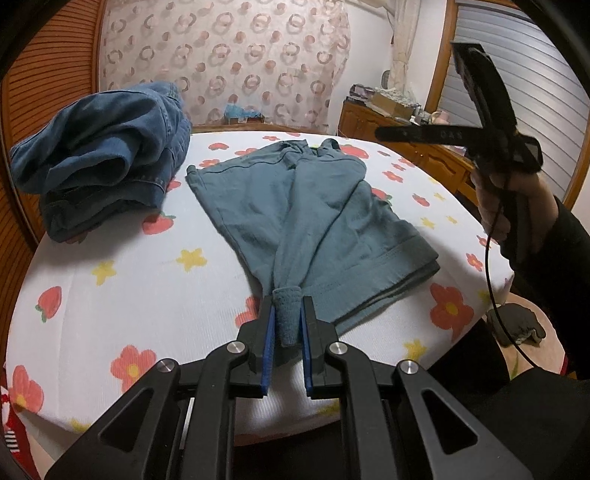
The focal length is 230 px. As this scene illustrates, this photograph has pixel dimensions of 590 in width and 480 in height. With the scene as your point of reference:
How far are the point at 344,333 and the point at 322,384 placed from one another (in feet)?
0.277

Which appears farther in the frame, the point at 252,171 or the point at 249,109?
the point at 249,109

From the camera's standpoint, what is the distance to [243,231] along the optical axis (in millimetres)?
190

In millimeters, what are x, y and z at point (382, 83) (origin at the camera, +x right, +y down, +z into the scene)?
(907, -1611, 1867)

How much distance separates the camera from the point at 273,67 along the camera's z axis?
1598 millimetres

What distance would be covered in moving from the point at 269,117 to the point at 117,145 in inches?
81.60

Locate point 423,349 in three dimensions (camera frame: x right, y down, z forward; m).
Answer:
(0.096, 0.080, 0.140)

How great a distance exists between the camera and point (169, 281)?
14.6 cm

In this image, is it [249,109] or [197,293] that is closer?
[197,293]

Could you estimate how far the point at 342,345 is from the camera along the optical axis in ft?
0.250

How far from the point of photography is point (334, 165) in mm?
291

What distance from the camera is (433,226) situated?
0.917ft

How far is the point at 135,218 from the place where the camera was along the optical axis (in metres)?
0.185

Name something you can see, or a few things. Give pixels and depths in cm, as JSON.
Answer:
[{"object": "teal pants", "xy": [313, 206], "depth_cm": 21.8}, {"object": "bed", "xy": [108, 296], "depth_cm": 12.2}]

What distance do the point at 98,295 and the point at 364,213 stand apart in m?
0.253

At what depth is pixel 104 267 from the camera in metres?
0.137

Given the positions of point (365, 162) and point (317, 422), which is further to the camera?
point (365, 162)

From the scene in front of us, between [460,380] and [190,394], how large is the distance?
9.94 inches
